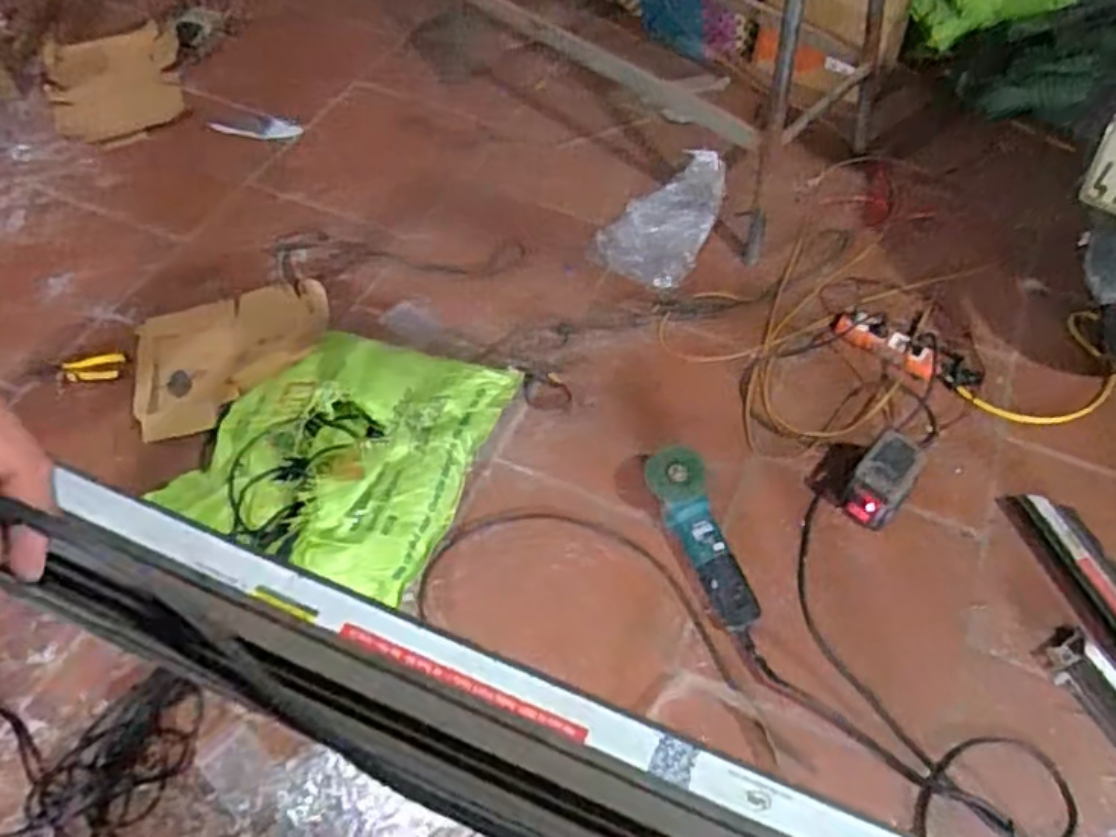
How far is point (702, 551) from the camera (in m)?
1.312
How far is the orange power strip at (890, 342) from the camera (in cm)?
164.7
